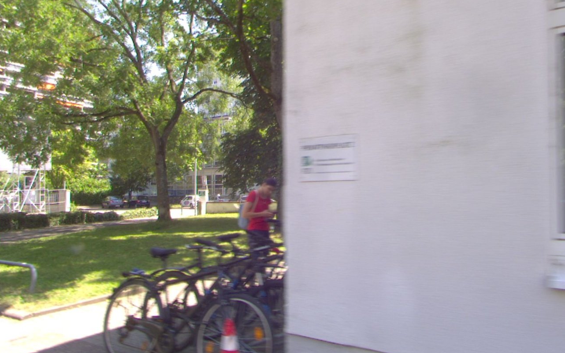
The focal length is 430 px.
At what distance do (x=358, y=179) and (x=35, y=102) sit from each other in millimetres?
16177

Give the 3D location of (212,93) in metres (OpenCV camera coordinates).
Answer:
(-3.45, -3.91, 21.40)

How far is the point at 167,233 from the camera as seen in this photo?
14564 mm

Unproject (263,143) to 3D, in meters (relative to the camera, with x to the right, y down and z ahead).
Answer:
(-0.94, -1.54, 21.45)

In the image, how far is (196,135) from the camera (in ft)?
82.0

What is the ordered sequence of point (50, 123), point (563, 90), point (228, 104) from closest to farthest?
point (563, 90) → point (50, 123) → point (228, 104)

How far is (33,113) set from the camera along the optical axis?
17327 mm

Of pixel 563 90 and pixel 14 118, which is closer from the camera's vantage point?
pixel 563 90

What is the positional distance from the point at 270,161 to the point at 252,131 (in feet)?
12.1

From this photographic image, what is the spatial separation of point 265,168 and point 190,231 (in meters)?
5.32

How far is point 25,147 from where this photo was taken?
52.8 feet

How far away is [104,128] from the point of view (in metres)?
20.7

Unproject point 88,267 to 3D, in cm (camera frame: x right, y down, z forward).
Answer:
(-354, 159, 797)

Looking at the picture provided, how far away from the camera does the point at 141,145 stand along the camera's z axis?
21842 mm

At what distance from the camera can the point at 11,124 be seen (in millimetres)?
17318

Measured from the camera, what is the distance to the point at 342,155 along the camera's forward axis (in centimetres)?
279

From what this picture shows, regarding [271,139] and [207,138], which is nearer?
[271,139]

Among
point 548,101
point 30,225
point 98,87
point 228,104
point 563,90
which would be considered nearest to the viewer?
point 548,101

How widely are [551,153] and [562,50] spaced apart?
2.25 feet

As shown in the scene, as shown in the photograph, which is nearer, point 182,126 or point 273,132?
point 273,132

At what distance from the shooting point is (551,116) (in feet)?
7.06

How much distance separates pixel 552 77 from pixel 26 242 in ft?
45.3

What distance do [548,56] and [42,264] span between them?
893 cm
